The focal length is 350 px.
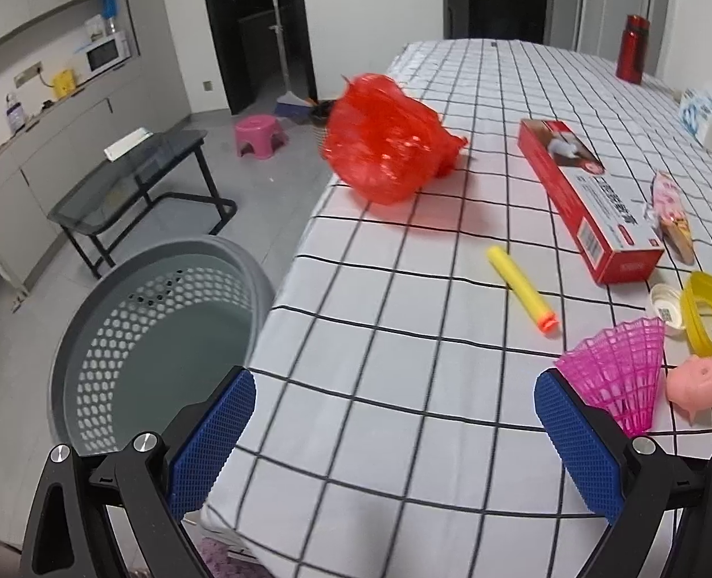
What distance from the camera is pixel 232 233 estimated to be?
149.6 cm

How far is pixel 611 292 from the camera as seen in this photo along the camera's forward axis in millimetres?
197

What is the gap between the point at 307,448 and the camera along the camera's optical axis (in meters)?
0.167

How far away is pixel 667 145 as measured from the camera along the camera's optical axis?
1.081 ft

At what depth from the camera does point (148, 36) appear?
1.820 metres

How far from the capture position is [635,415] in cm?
12.5

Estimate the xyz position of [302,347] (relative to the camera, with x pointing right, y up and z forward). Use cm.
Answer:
(-3.3, -3.5, 20.7)

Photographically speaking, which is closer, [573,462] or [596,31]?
[573,462]

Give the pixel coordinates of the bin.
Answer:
(167, 335)

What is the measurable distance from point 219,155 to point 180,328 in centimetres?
201.1

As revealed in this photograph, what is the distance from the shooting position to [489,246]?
0.787 feet

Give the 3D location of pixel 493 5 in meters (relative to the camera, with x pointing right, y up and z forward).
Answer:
(1.201, 2.657, 2.278)

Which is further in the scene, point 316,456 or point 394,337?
point 394,337

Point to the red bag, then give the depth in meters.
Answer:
(389, 138), 0.233 meters

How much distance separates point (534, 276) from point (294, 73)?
2.803 metres

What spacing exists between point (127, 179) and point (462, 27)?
3.068 meters

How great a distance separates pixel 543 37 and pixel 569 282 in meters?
3.575

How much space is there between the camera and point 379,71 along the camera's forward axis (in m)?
2.027

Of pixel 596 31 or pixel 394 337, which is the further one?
pixel 596 31
